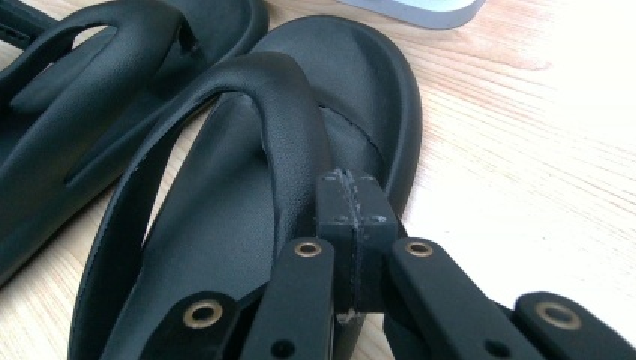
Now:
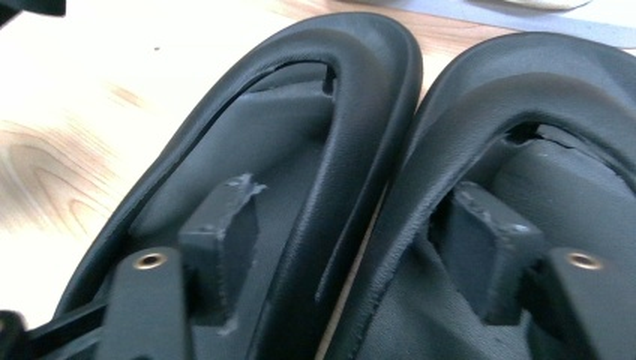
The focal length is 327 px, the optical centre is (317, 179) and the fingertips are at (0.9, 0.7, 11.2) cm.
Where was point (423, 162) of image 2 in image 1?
[170, 109]
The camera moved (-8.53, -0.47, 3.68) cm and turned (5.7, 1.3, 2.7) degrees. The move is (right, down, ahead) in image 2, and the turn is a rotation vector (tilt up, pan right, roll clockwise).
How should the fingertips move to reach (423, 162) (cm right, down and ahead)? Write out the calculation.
Match in image 1: (170, 109)
Lens distortion: small
Without the rotation = (170, 109) rotated by (-5.7, -1.3, -2.7) degrees = (161, 149)
Disparity in x = 161 - 423 = -262 px
Pixels from centre = 161 - 317 = -156 px
Depth = (focal length * move right - pixels from centre * move ahead) / disparity = (327 * (-8.53) - (-156) * 3.68) / (-262) = (-2789.31 - (-574.08)) / (-262) = -2215.23 / (-262) = 8.5 cm
Right of the camera = (x - centre x) * depth / focal length = (423 - 317) * 8.5 / 327 = 2.8 cm
Down from the camera = (y - centre y) * depth / focal length = (162 - 179) * 8.5 / 327 = -0.4 cm
Offset = (right, down, depth) - fingertips = (2.8, -0.4, 8.5) - (0.9, 0.7, 11.2) = (1.9, -1.1, -2.7) cm
Is that point where the fingertips would close? no
